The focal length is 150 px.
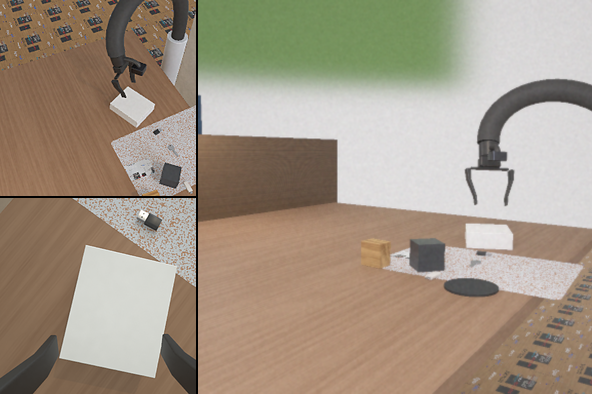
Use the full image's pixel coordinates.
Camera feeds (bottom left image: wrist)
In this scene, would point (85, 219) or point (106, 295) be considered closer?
point (106, 295)

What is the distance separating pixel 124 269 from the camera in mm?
164

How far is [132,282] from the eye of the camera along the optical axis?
6.40 inches

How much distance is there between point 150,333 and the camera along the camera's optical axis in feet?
0.51

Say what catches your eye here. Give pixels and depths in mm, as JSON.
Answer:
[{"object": "plug", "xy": [149, 220], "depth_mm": 198}, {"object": "box", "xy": [118, 312], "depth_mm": 161}]

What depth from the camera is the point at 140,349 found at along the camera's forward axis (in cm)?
15.6

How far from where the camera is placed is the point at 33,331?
0.20 meters

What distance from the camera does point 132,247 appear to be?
0.672 feet

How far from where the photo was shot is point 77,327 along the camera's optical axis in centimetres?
16.2

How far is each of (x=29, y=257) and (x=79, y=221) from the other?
3.29 inches

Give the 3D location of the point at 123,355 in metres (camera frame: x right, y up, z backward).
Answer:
(0.028, -0.064, -0.156)

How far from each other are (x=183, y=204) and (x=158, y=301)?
0.15 metres

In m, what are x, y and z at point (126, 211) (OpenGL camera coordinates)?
(0.040, 0.116, -0.209)

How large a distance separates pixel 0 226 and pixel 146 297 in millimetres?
212

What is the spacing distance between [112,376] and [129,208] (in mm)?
228

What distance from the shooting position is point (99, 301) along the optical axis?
0.16 m
